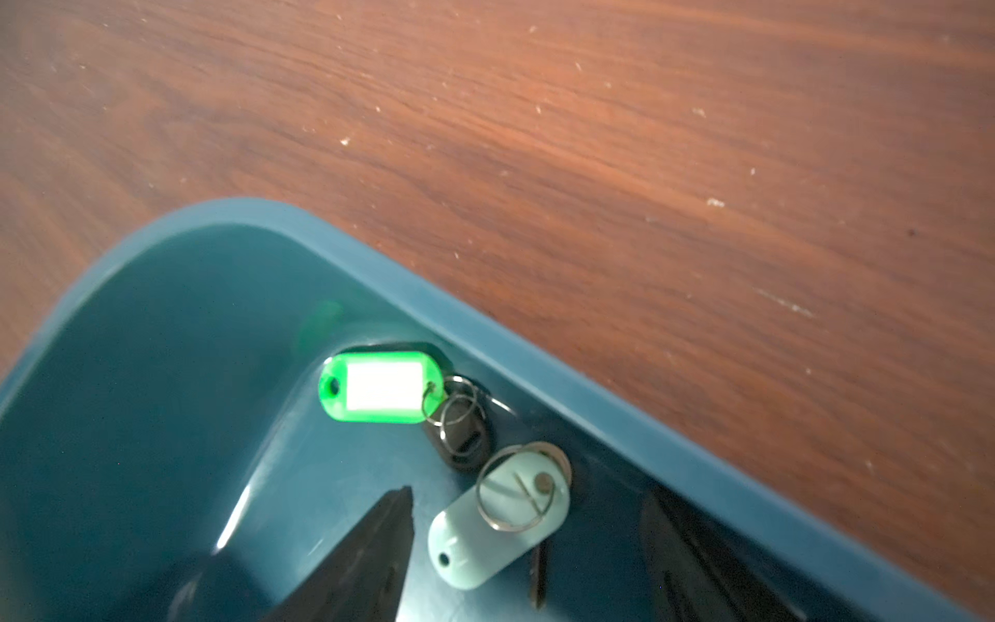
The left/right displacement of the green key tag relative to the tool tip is five centimetres left.
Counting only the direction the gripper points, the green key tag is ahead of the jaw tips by three centimetres.
